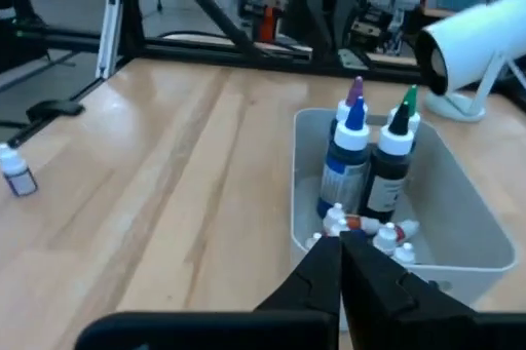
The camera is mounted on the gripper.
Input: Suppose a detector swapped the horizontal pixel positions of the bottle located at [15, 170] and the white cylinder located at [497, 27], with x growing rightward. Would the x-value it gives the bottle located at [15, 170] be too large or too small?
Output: too large
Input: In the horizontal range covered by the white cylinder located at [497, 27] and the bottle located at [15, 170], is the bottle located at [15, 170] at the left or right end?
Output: left
